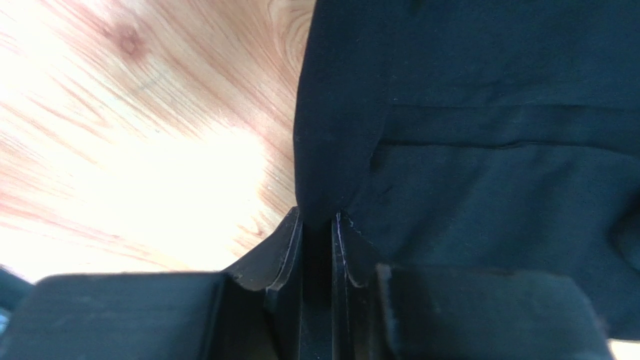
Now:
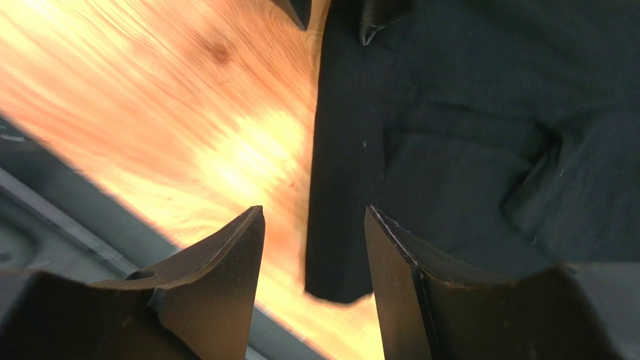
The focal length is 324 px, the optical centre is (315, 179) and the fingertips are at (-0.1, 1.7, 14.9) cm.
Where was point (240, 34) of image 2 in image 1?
[158, 6]
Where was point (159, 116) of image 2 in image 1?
[45, 150]
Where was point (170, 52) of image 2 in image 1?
[49, 47]
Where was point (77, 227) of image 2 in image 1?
out of view
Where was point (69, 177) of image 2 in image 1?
out of view
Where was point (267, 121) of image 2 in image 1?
[216, 145]
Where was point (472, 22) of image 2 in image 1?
out of view
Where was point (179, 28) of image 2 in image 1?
[61, 7]
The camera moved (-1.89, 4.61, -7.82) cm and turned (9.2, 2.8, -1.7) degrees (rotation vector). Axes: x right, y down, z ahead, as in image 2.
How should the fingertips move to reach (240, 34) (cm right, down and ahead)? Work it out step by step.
In image 1: (158, 6)
Lens distortion: small
Without the rotation = (158, 6) rotated by (-9.2, -2.8, 1.7) degrees = (154, 60)
Parallax in x = 154 - 240 = -86 px
Pixels from centre = 154 - 315 = -161 px
Depth = (focal length * move right - pixels from centre * move ahead) / parallax = (324 * (-1.89) - (-161) * (-7.82)) / (-86) = (-612.36 - 1259.02) / (-86) = -1871.38 / (-86) = 21.8 cm
Right of the camera = (x - centre x) * depth / focal length = (240 - 315) * 21.8 / 324 = -5.0 cm
Down from the camera = (y - centre y) * depth / focal length = (34 - 179) * 21.8 / 324 = -9.8 cm
Offset = (right, down, depth) - fingertips = (-5.0, -9.8, 21.8) - (-0.1, 1.7, 14.9) = (-4.9, -11.5, 6.9) cm
Between the fingers? no
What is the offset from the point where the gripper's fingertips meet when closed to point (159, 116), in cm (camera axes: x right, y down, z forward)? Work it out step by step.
In image 1: (45, 150)
Lens distortion: small
Without the rotation = (45, 150) rotated by (-9.2, -2.8, 1.7) degrees = (18, 193)
Parallax in x = 18 - 159 = -141 px
Pixels from centre = 18 - 315 = -297 px
Depth = (focal length * move right - pixels from centre * move ahead) / parallax = (324 * (-1.89) - (-297) * (-7.82)) / (-141) = (-612.36 - 2322.54) / (-141) = -2934.9 / (-141) = 20.8 cm
Right of the camera = (x - centre x) * depth / focal length = (159 - 315) * 20.8 / 324 = -10.0 cm
Down from the camera = (y - centre y) * depth / focal length = (116 - 179) * 20.8 / 324 = -4.0 cm
Offset = (right, down, depth) - fingertips = (-10.0, -4.0, 20.8) - (-0.1, 1.7, 14.9) = (-9.9, -5.7, 5.9) cm
Between the fingers? no
